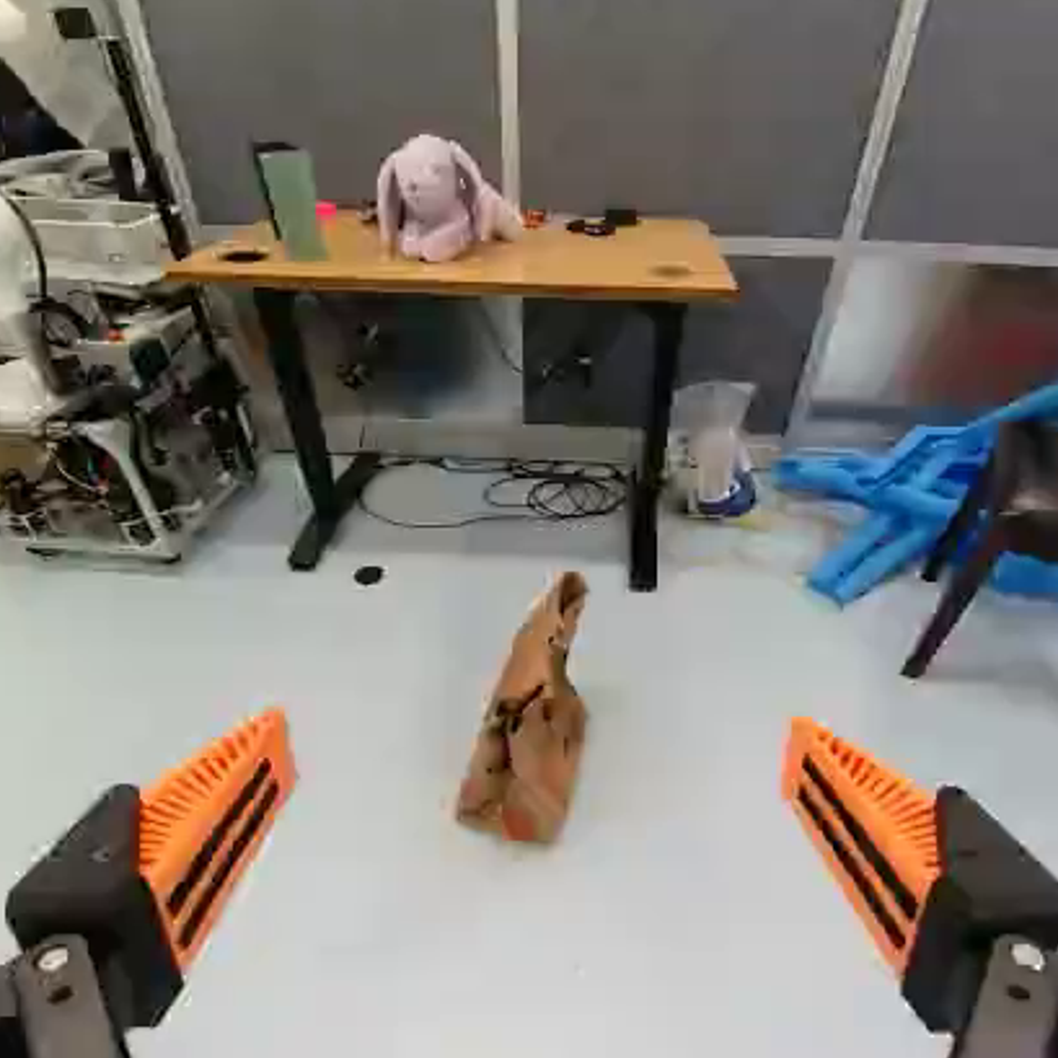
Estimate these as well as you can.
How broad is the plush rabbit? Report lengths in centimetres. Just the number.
21.0
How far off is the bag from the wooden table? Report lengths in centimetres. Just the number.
85.3
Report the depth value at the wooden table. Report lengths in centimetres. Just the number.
115.3
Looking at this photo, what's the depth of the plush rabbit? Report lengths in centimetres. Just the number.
114.5
